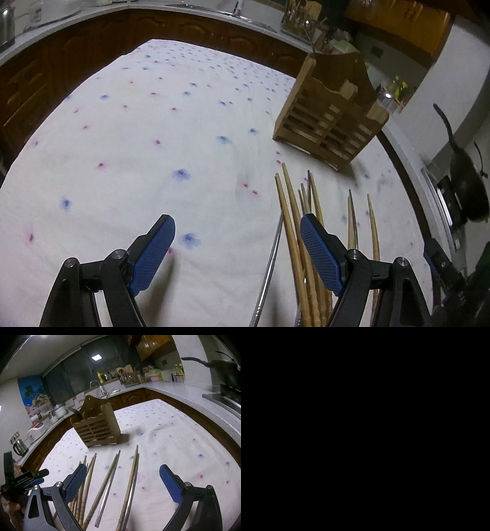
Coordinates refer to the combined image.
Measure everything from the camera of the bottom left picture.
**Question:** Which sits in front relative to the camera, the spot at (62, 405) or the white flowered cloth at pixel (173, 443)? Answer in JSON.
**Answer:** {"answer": "white flowered cloth at pixel (173, 443)"}

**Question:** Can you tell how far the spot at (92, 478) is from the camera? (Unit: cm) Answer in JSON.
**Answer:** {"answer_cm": 21.6}

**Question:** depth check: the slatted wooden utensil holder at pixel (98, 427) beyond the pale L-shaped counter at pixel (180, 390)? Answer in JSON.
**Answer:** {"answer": false}

